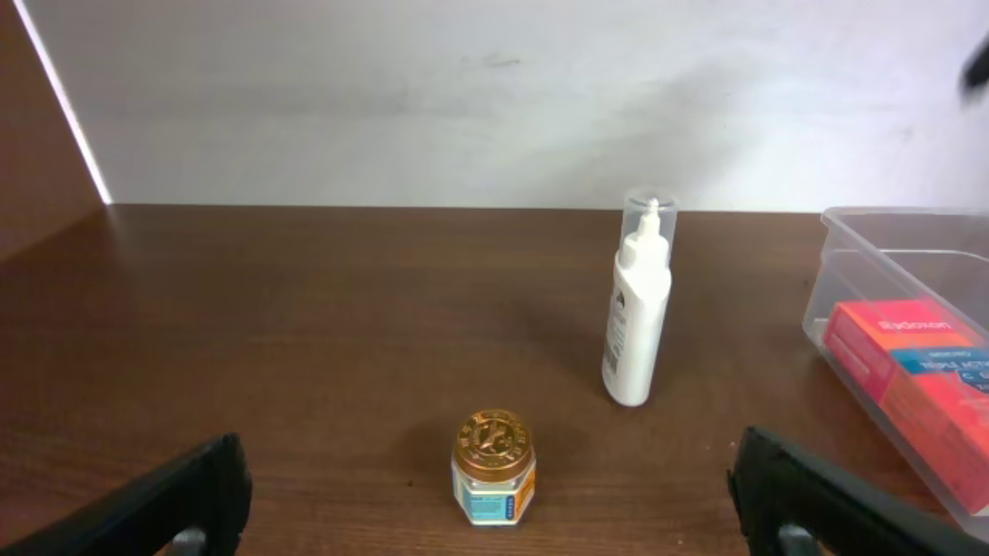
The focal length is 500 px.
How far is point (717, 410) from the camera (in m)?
0.338
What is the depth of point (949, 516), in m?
0.273
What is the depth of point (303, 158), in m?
0.624
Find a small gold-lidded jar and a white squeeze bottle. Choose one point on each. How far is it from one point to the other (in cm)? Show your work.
Small gold-lidded jar: at (495, 462), depth: about 24.8 cm
White squeeze bottle: at (640, 315), depth: about 30.1 cm
Offset across the image: about 11.1 cm
Depth offset = 30.1 - 24.8 = 5.3 cm
Total distance = sqrt(offset across the image^2 + depth offset^2) = sqrt(11.1^2 + 5.3^2) = 12.3 cm
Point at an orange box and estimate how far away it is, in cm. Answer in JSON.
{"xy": [920, 379], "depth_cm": 29.9}
